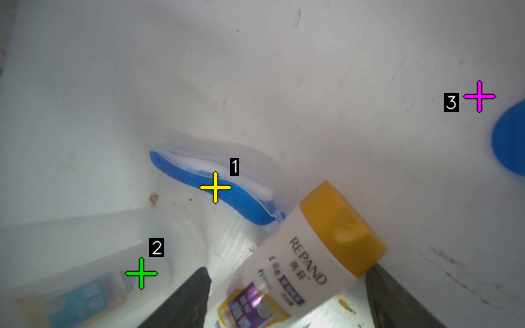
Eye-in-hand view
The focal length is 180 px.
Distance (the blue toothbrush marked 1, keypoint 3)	14.0 centimeters
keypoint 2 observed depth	12.2 centimeters
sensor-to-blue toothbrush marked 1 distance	11.3 centimeters
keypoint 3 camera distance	8.3 centimeters
